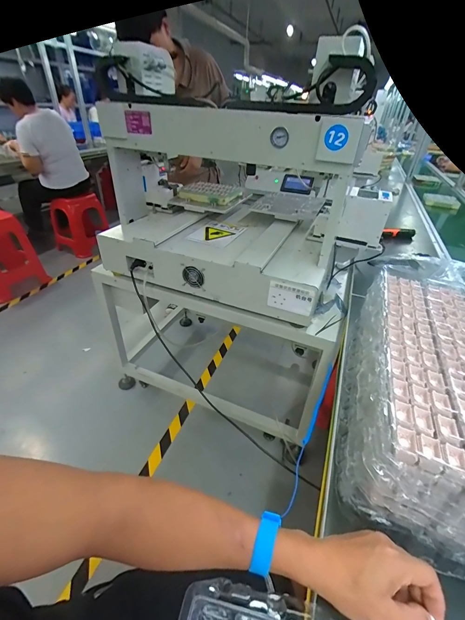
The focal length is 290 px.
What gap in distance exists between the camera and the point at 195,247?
36.16 inches

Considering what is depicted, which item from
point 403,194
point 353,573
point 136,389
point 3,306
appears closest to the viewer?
point 353,573

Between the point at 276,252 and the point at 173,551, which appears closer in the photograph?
the point at 173,551

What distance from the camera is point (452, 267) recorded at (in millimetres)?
833

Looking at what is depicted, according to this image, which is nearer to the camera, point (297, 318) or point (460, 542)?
point (460, 542)

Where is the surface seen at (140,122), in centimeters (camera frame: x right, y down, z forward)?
(-25.7, -52.3, 80.6)

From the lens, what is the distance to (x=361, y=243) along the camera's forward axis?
3.017 feet

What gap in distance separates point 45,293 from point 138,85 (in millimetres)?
1850

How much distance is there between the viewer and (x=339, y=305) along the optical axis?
3.112 ft

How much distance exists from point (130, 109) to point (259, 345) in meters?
1.20

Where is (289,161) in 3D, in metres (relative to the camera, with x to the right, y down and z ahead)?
(0.143, -0.373, 0.723)

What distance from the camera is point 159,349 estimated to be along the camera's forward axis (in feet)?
5.06

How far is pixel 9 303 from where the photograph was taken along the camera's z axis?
6.610 ft

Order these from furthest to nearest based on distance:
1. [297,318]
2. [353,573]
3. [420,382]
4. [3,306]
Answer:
[3,306], [297,318], [420,382], [353,573]

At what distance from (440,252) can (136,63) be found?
1254 millimetres

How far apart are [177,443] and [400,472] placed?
1.08 m

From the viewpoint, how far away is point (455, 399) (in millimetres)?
382

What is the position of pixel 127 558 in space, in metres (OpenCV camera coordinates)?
(-0.105, 0.250, 0.290)

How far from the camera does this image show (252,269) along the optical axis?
78.6cm

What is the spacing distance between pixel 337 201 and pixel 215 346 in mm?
1130

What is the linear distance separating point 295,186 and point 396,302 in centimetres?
165.8

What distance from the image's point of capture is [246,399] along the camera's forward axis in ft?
4.75
